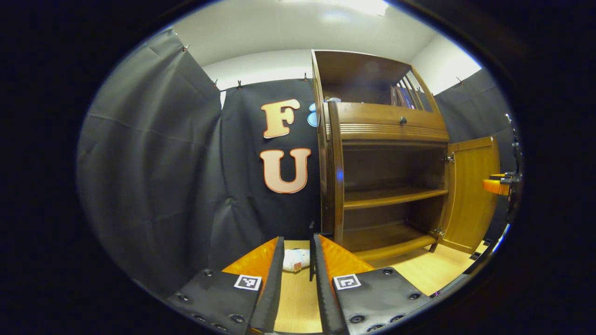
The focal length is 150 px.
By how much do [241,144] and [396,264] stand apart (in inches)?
48.63

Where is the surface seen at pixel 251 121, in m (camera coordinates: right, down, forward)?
(-0.331, -0.399, 0.996)

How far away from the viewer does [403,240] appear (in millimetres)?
537

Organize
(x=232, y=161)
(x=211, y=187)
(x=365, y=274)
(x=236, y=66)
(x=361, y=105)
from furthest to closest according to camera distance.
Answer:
(x=236, y=66) → (x=232, y=161) → (x=211, y=187) → (x=361, y=105) → (x=365, y=274)

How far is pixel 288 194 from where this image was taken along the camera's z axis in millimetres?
997

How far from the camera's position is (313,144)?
3.179 ft

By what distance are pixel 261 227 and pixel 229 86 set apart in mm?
1406

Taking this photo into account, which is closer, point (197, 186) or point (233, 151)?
point (197, 186)

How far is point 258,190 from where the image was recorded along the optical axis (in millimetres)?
1005

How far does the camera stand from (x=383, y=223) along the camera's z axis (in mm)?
761

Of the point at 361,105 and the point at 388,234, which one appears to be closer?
the point at 361,105

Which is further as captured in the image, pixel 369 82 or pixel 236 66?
pixel 236 66

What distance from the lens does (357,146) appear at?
463 mm

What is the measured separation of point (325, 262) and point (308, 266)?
63.9cm

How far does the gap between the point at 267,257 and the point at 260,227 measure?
41.09 inches

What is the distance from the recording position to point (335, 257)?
92 mm

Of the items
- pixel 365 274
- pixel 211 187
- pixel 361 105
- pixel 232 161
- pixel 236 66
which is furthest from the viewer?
pixel 236 66

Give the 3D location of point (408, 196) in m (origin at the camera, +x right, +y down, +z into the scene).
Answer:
(0.425, 0.116, 0.448)

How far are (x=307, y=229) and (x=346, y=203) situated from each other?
2.105 feet

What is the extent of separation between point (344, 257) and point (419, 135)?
0.555m

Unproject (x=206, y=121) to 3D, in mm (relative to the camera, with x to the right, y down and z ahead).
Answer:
(-567, -342, 758)

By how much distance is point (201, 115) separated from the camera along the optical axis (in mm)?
714

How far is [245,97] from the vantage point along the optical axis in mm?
1025
